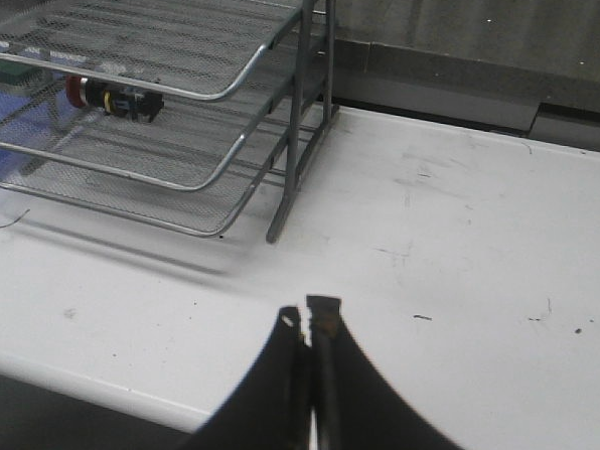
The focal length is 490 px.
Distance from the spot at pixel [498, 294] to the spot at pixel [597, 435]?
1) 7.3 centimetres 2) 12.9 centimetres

2

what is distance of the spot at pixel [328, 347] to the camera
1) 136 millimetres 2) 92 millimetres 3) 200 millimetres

2

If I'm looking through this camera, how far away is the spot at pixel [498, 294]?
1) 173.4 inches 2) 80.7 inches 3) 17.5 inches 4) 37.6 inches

3

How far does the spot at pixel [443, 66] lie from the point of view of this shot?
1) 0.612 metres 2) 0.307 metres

1

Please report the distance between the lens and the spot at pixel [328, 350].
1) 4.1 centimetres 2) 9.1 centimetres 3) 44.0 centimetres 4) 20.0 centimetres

2

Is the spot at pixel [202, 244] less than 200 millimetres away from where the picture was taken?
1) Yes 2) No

2

